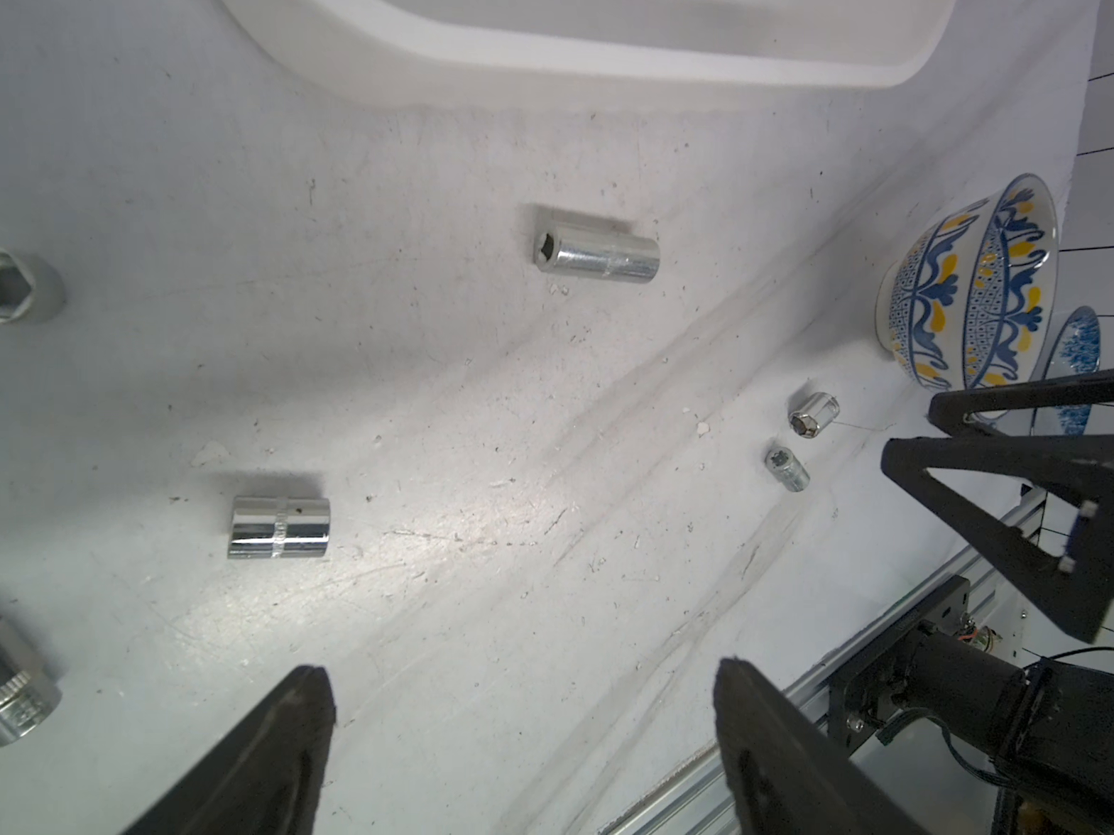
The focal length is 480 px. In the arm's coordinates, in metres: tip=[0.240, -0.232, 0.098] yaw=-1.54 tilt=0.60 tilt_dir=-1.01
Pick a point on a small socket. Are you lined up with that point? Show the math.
Small socket: pixel (781, 464)
Spot straight below the gripper: (382, 525)
Offset right in the image: about 0.220 m
Offset up in the image: about -0.011 m (measured parallel to the ground, though from here the point appears above the landing spot)
Image right, in the arm's axes = (cos(yaw), sin(yaw)) = (cos(-1.54), sin(-1.54)) = (0.031, -1.000)
Image up, in the arm's axes = (-sin(yaw), cos(yaw)) = (1.000, 0.031)
Move = offset right * image right + offset up * image up = 0.220 * (0.031, -1.000) + (-0.011) * (1.000, 0.031) = (-0.004, -0.220) m
New position = tip + move = (0.240, -0.232) + (-0.004, -0.220) = (0.236, -0.452) m
Distance to move = sqrt((-0.004)^2 + (-0.220)^2) = 0.220 m
Lined up (within 0.02 m)? 0.220 >= 0.02, so no
